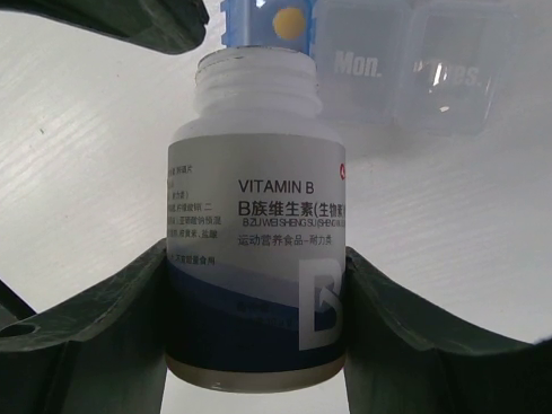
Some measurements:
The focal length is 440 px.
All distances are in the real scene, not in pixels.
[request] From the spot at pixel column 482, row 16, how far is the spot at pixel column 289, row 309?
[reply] 0.096 m
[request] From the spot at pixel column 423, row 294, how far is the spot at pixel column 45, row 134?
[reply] 0.192 m
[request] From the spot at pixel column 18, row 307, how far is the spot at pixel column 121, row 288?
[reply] 0.232 m
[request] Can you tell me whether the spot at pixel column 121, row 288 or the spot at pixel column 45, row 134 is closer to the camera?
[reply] the spot at pixel column 121, row 288
